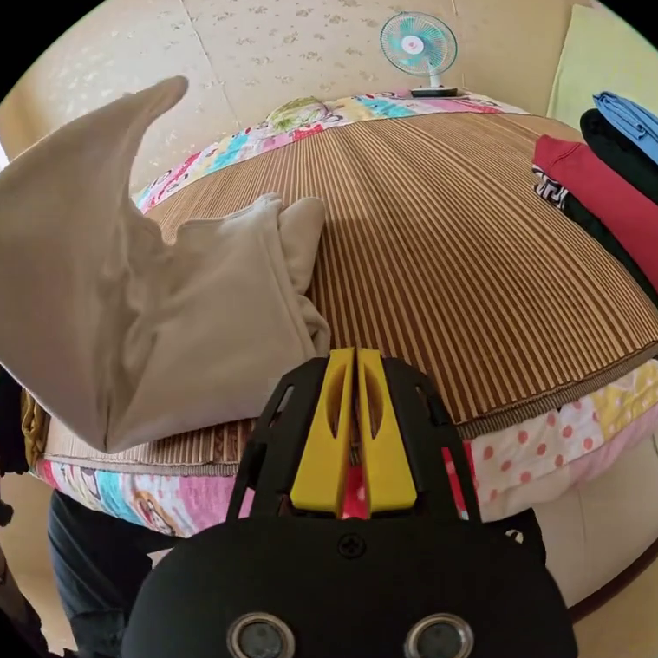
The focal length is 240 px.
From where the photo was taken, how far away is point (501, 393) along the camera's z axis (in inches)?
5.20

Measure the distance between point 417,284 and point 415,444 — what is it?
15.6cm

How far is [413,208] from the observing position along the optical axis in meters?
0.263

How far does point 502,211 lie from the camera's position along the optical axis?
0.749 ft

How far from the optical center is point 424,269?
20.4 centimetres

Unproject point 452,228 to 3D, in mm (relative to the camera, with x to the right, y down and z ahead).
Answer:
(127, -109, 227)

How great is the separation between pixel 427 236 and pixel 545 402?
186mm

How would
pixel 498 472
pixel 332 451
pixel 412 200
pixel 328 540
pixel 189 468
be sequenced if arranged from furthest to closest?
pixel 412 200, pixel 189 468, pixel 498 472, pixel 332 451, pixel 328 540

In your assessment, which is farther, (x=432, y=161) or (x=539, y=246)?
(x=432, y=161)

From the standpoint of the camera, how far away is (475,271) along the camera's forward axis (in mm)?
189

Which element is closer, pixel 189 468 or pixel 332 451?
pixel 332 451

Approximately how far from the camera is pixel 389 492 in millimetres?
55

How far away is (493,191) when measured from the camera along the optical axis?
255 mm

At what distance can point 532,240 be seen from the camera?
0.195 m

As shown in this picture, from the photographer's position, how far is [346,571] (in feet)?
0.109

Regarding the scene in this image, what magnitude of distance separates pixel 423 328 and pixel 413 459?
0.125 metres

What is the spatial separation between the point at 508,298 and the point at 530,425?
0.101 meters

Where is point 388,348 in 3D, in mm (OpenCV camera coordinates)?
(43, 13, 170)

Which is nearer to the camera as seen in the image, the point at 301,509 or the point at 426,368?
the point at 301,509

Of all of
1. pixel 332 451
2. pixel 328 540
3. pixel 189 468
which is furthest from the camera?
pixel 189 468

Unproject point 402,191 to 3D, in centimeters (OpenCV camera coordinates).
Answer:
(9.4, -18.7, 29.1)

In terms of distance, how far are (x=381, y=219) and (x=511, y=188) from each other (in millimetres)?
211
